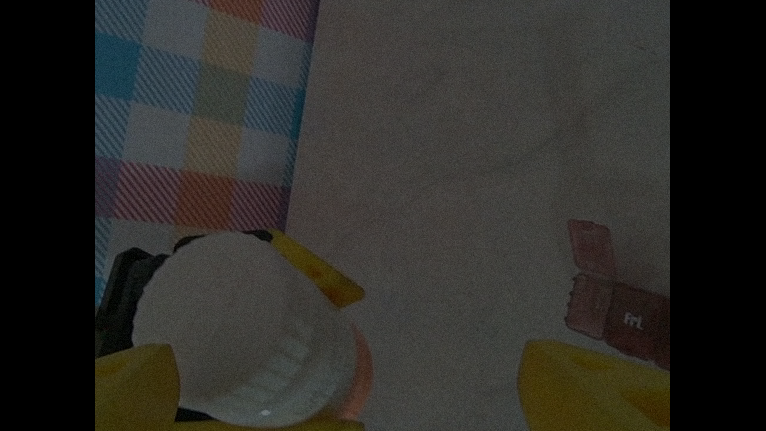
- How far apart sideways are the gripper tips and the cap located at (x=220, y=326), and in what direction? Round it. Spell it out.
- Left three centimetres
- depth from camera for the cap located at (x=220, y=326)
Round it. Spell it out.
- Ten centimetres
